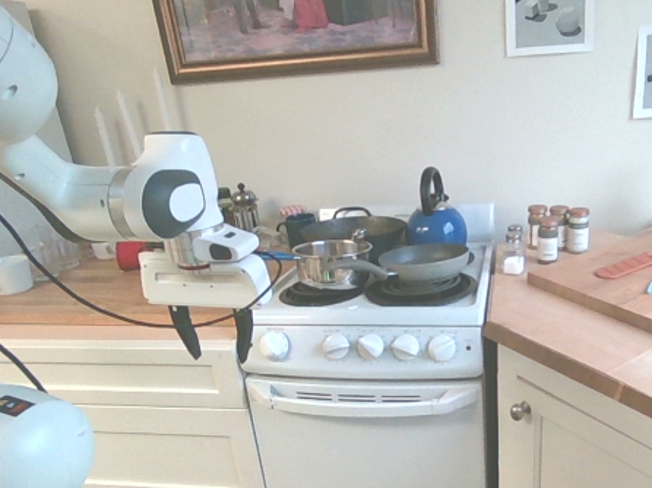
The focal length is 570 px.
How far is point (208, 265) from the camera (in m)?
0.833
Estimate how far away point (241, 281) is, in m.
0.829
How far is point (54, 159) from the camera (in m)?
0.681
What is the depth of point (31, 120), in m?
0.517
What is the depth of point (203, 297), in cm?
85.8
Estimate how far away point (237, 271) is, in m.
0.819
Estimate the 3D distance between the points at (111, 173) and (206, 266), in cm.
18.1
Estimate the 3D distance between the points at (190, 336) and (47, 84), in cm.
46.5
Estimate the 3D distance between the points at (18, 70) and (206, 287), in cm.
40.5
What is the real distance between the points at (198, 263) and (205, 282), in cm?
3.4
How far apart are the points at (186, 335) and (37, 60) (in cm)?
48.4
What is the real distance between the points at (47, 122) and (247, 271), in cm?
32.3
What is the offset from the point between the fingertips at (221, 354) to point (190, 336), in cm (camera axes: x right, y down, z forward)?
-4.4, -2.9, -1.3
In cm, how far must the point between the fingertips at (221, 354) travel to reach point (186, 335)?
6.2
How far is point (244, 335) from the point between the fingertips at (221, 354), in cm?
6.8
